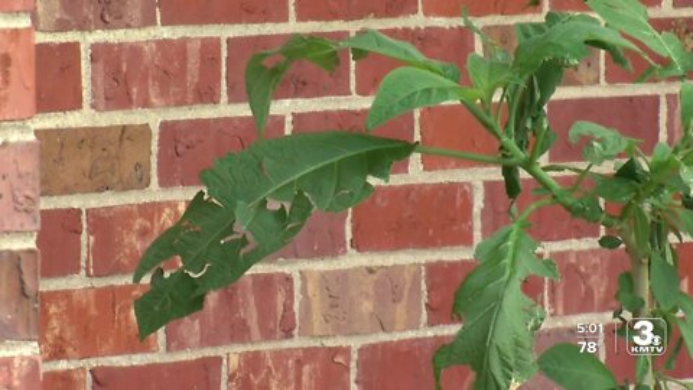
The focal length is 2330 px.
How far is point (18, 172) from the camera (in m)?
2.989
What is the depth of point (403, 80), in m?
2.675
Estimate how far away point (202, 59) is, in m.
3.570
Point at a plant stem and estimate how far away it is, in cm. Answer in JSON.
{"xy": [464, 155], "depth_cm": 284.9}
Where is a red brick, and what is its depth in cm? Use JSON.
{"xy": [156, 72], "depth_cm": 354.8}
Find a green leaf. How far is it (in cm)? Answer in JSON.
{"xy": [259, 213], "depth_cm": 287.8}
